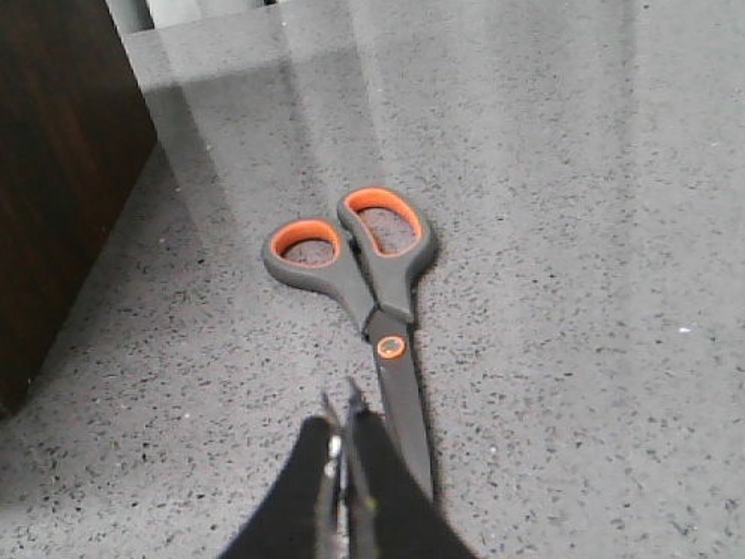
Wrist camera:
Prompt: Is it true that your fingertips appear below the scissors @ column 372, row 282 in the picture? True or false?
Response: True

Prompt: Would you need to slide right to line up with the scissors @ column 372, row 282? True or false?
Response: True

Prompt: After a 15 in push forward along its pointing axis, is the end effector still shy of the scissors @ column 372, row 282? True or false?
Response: False

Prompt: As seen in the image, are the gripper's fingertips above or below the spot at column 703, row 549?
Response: Above

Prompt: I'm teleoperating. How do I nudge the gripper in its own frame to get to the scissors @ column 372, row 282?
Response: Right by 0.6 in; down by 1.8 in; forward by 7.6 in

